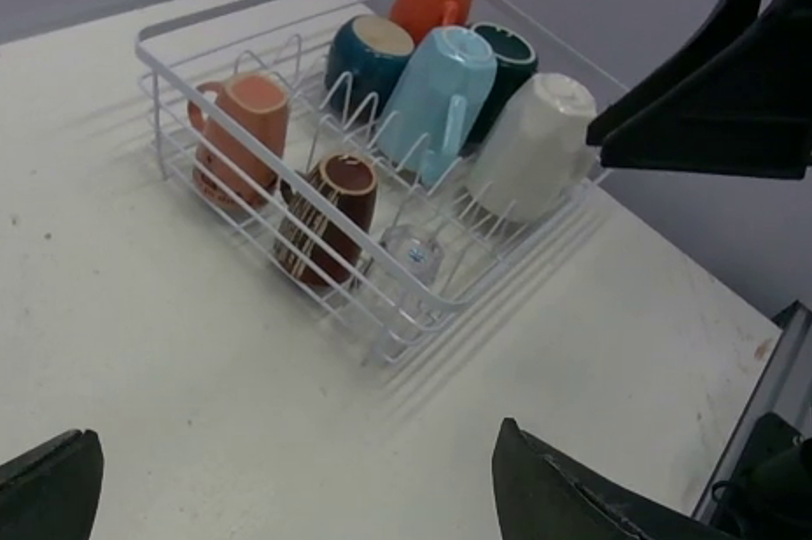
[request] I need the width of the white cup. Round it.
[reply] 9cm
[request] Which is farther out, the brown mug @ (251, 96) or the rack?
[reply] the rack
